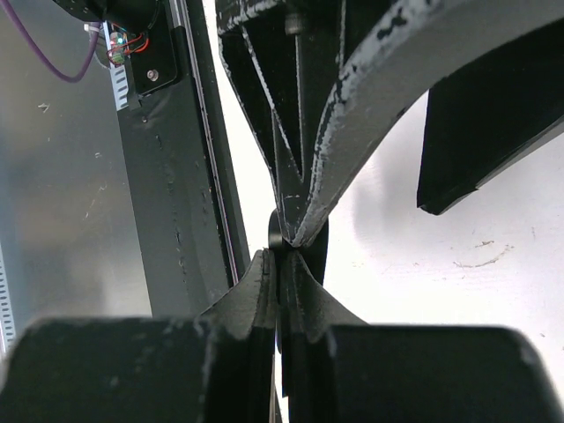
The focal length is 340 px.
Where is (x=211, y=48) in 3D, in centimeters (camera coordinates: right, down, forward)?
(-8.3, -18.9, 39.1)

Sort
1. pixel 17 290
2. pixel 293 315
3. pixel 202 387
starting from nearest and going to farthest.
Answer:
pixel 202 387 < pixel 293 315 < pixel 17 290

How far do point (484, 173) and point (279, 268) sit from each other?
87 mm

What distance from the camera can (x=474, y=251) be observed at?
0.296 metres

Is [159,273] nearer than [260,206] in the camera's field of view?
No

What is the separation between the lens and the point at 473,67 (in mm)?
126

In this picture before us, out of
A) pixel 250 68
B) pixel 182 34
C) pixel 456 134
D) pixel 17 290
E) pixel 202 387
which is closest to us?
pixel 202 387

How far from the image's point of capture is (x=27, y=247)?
21.93 inches

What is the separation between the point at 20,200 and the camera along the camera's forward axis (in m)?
0.558

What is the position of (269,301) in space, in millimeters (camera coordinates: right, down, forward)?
(-4, 23, 88)

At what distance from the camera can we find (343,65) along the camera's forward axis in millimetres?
59

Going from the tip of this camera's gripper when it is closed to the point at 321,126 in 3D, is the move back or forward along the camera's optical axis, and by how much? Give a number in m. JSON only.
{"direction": "back", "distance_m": 0.074}

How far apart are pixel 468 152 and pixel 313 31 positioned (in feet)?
0.285

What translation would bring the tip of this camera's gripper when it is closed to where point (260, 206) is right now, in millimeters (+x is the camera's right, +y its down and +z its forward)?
(-24, -26, 227)

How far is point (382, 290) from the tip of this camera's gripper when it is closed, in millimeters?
211

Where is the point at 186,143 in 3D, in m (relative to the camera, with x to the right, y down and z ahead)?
(-0.117, -0.085, 0.414)

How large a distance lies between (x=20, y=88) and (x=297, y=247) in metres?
0.622

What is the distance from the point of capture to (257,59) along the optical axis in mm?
93

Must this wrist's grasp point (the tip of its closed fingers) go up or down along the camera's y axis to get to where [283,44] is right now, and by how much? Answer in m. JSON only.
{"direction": "up", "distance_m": 0.064}

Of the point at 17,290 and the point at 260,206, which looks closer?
the point at 260,206

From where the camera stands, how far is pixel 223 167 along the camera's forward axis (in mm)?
400

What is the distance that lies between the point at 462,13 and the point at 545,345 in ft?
1.089

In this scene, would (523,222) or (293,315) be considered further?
(523,222)

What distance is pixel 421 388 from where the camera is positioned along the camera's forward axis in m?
0.030

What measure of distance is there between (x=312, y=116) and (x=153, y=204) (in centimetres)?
38.6

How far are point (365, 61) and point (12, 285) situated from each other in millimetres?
724

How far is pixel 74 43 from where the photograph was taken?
0.482m
